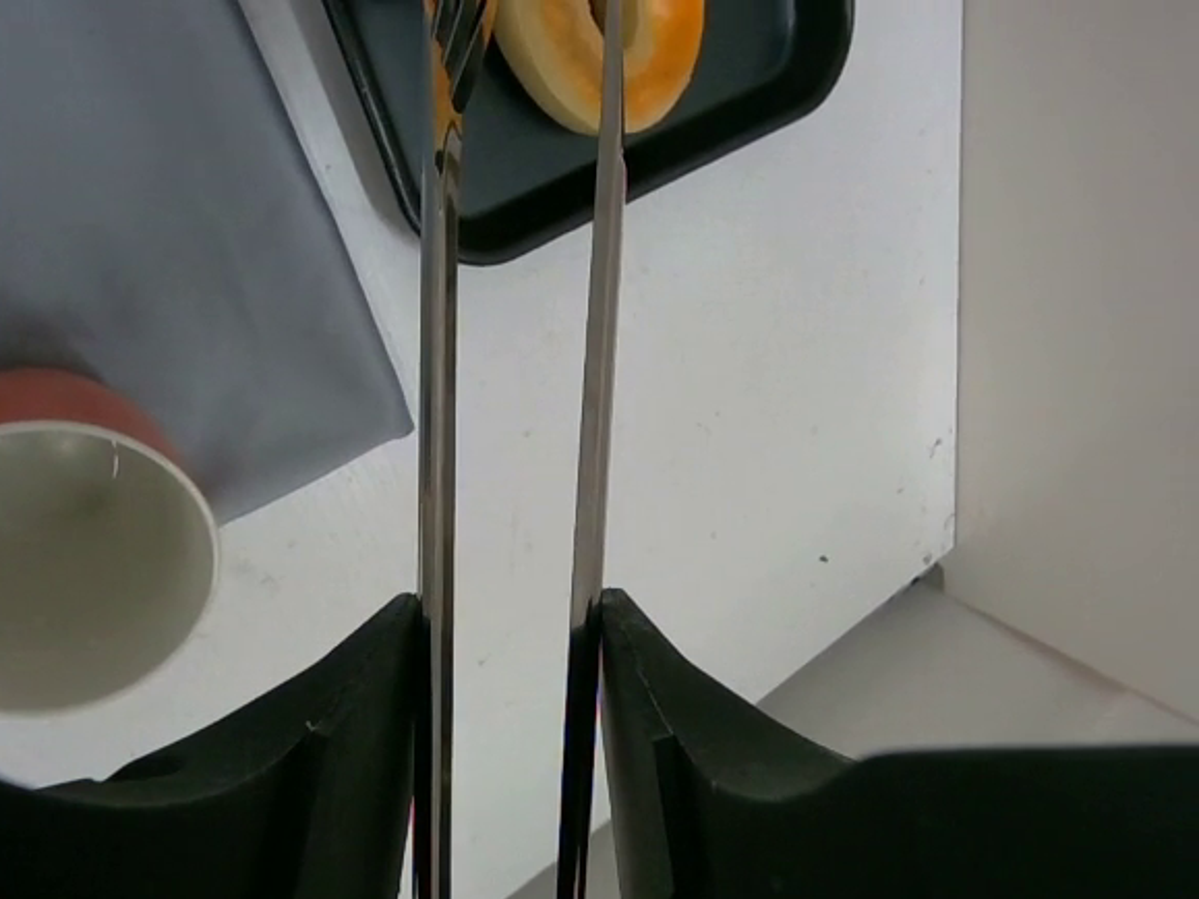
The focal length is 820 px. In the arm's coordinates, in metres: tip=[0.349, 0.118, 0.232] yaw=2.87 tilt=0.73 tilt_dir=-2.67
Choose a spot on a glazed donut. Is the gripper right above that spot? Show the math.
Glazed donut: at (551, 40)
Spot straight below the gripper: (232, 380)
Offset right in the picture ≈ 0.119 m
Offset up in the picture ≈ 0.113 m
Picture right, in the arm's axes = (cos(yaw), sin(yaw)) = (cos(2.87), sin(2.87)) = (-0.963, 0.268)
Picture up, in the arm's axes = (-sin(yaw), cos(yaw)) = (-0.268, -0.963)
Move = offset right × picture right + offset up × picture up = 0.119 × (-0.963, 0.268) + 0.113 × (-0.268, -0.963) = (-0.145, -0.077) m
Target = tip + move = (0.349, 0.118) + (-0.145, -0.077) = (0.204, 0.041) m
Length of the move = √((-0.145)² + (-0.077)²) = 0.164 m
Lined up (within 0.02 m)? 0.164 ≥ 0.02, so no
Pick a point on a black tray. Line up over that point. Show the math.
Black tray: at (773, 52)
Spot straight below the gripper: (232, 380)
Offset right in the picture ≈ 0.266 m
Offset up in the picture ≈ 0.119 m
Picture right, in the arm's axes = (cos(yaw), sin(yaw)) = (cos(2.87), sin(2.87)) = (-0.963, 0.268)
Picture up, in the arm's axes = (-sin(yaw), cos(yaw)) = (-0.268, -0.963)
Move = offset right × picture right + offset up × picture up = 0.266 × (-0.963, 0.268) + 0.119 × (-0.268, -0.963) = (-0.288, -0.043) m
Target = tip + move = (0.349, 0.118) + (-0.288, -0.043) = (0.061, 0.075) m
Length of the move = √((-0.288)² + (-0.043)²) = 0.291 m
Already lined up (within 0.02 m)? 0.291 ≥ 0.02, so no
